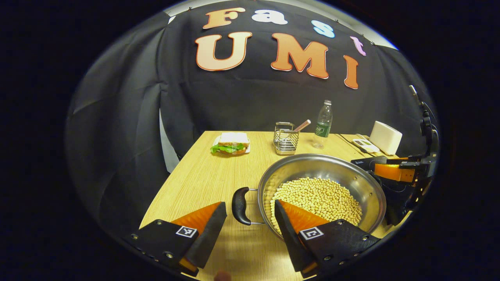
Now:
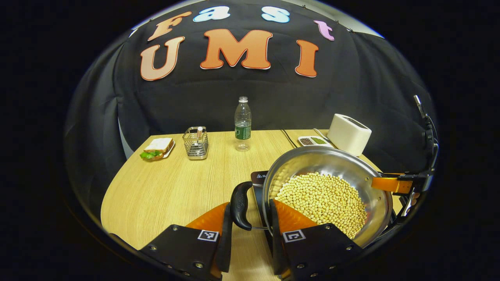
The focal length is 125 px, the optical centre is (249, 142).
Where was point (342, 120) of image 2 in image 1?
[382, 125]
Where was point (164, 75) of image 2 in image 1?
[229, 67]
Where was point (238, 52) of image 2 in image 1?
[304, 59]
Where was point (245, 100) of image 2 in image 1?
[329, 103]
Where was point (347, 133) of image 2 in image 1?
[386, 135]
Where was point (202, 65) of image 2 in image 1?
[273, 65]
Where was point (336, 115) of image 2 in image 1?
[376, 122]
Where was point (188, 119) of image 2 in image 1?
[250, 117]
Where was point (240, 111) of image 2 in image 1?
[324, 112]
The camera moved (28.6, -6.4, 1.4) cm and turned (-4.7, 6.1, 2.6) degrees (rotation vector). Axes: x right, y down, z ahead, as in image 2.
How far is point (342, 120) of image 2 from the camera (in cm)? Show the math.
In image 1: (382, 125)
Lens distortion: too large to triangulate
Estimated depth: about 43.6 cm
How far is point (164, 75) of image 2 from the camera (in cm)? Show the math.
In image 1: (229, 67)
Lens distortion: too large to triangulate
Estimated depth: about 48.4 cm
